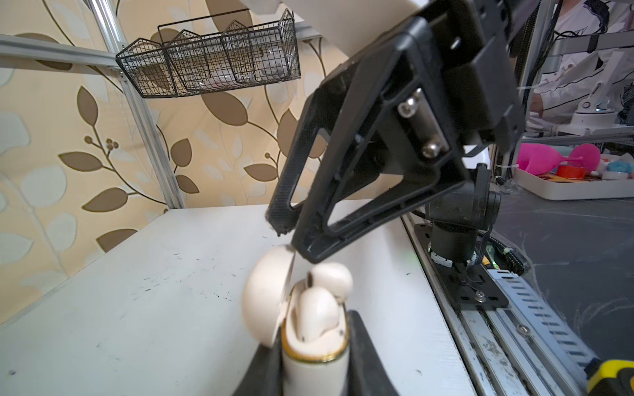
Question: Give the 3D distance separating the spot at pixel (440, 36) and the cream charging case located at (314, 372). I need it in millimetres.
Answer: approx 113 mm

Question: How far off is the cream charging case located at (314, 372) from whoever took this picture in millimetres?
Answer: Its depth is about 61 mm.

Question: Depth comparison between the spot at pixel (90, 130) and the spot at pixel (440, 36): which is farther?
Answer: I'd go with the spot at pixel (90, 130).

Question: If I'm looking through this camera, how far away is the spot at pixel (151, 158) in millimetres?
Answer: Looks like 701 mm.

Question: quick check: the spot at pixel (518, 236) or the spot at pixel (559, 343) closer to cam?
Answer: The spot at pixel (559, 343).

Question: Quick check: how far is the spot at pixel (559, 343) from the spot at pixel (118, 324) in millimetres?
Answer: approx 585 mm

Question: What's the range from the camera to the spot at pixel (117, 349) in millimetres?
Answer: About 304 mm.

Question: Along the viewing direction, how far away is the spot at pixel (118, 324) in millimetres?
Answer: Around 341 mm.

